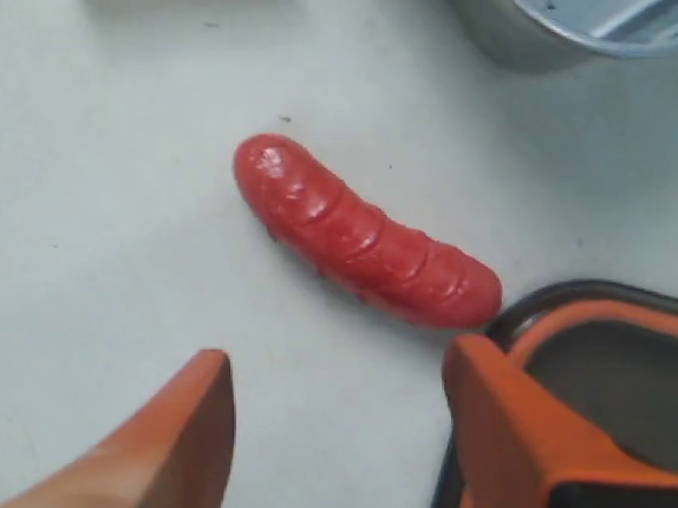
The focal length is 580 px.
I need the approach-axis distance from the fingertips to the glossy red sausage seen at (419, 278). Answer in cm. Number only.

6.0

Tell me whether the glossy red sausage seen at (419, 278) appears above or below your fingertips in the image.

above

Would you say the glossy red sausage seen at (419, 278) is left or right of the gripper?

right

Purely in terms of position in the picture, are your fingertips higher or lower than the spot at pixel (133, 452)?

higher

